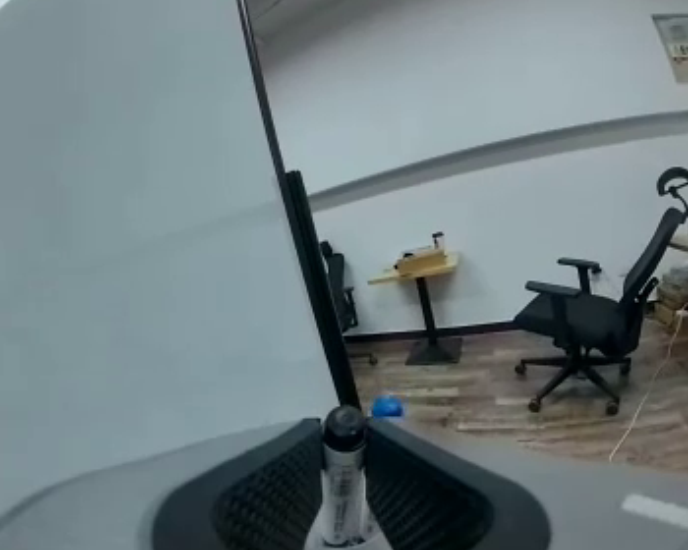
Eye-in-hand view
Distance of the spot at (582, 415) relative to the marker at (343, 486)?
That's roughly 175.1 cm.
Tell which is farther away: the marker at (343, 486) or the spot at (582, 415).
The spot at (582, 415) is the more distant one.
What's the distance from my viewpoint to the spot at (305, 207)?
32.0 cm.
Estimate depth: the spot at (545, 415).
That's 130.2 cm.
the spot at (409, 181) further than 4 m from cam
no
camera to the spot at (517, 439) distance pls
Looks like 123.0 cm.
